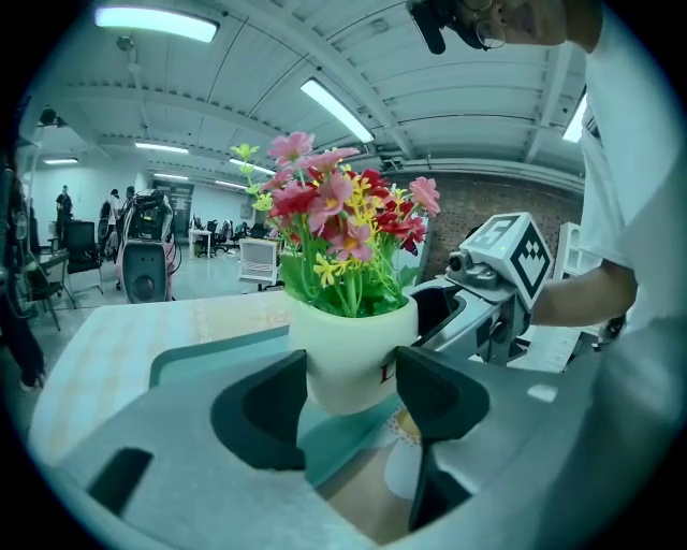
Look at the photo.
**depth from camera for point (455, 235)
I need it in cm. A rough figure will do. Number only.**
235

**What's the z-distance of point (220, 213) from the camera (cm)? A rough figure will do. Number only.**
444

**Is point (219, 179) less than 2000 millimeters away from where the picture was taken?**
No.

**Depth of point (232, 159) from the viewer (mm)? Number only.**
2799

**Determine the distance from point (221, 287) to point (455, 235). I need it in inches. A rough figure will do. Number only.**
155

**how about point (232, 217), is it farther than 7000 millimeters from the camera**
No.

